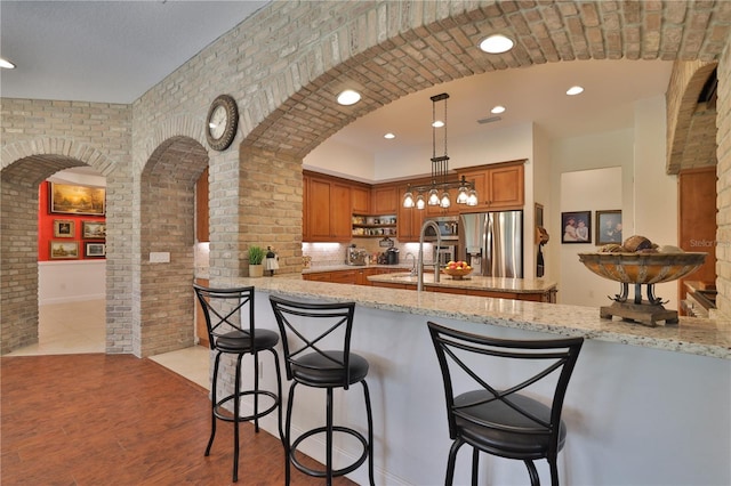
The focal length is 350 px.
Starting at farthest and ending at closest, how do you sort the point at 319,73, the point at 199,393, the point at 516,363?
the point at 199,393, the point at 319,73, the point at 516,363

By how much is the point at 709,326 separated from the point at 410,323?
118 cm

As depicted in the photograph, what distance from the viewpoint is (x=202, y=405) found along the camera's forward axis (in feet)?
9.84

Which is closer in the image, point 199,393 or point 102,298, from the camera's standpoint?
point 199,393

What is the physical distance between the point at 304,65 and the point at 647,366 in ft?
8.16

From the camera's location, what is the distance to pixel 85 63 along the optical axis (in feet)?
11.0

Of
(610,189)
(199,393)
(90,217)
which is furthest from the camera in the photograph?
(90,217)

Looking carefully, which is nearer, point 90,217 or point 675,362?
point 675,362

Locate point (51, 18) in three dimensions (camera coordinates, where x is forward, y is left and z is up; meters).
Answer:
(2.70, 2.43, 1.74)

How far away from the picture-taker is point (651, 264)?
1210 mm

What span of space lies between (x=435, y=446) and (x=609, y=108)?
4.84 meters

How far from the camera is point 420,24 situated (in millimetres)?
1815

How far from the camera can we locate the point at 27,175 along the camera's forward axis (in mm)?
4484

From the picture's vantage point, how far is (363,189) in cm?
698

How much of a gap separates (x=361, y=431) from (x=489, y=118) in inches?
171

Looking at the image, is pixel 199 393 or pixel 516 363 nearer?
pixel 516 363

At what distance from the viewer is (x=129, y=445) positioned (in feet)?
7.84

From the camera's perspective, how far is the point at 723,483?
1158mm

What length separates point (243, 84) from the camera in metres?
2.86

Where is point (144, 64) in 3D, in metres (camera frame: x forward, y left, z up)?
(3.40, 2.16, 1.75)

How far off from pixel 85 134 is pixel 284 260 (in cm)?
320

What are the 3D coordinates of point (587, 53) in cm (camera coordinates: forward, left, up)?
(183, -117, 100)

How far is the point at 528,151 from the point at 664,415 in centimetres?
444
